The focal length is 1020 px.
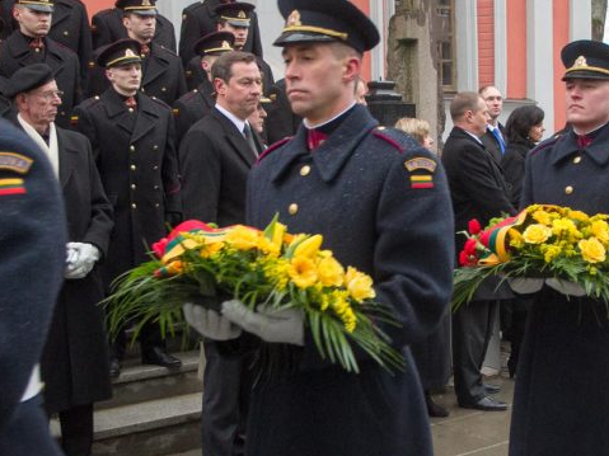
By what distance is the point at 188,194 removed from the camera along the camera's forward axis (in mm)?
5368

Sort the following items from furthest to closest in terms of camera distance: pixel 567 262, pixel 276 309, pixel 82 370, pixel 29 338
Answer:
1. pixel 82 370
2. pixel 567 262
3. pixel 276 309
4. pixel 29 338

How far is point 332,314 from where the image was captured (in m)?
2.61

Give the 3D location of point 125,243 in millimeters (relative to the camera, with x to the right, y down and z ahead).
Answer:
(-1113, 97, 6503)

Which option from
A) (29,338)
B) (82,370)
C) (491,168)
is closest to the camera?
(29,338)

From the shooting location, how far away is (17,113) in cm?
514

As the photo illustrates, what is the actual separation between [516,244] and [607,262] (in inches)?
13.3

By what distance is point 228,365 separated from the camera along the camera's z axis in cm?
516

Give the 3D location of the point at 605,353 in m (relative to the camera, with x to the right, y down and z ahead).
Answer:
(1.18, 0.49, 3.92)

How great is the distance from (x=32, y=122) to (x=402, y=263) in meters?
3.14

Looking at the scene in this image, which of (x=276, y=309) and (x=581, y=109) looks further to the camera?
(x=581, y=109)

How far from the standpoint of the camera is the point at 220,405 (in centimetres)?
519

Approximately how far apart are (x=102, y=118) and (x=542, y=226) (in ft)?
11.5

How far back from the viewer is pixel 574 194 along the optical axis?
13.9 ft

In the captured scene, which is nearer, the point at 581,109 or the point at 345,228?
the point at 345,228

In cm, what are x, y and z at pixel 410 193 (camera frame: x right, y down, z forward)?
(30, -10, 286)

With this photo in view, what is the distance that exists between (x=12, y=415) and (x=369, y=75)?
11.4 metres

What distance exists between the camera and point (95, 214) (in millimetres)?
5816

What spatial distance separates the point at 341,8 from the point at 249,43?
6.24 metres

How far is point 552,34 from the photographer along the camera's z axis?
53.0 ft

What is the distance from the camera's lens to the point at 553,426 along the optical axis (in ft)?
12.9

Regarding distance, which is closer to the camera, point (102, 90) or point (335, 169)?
point (335, 169)

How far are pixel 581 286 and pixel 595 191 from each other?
703 millimetres
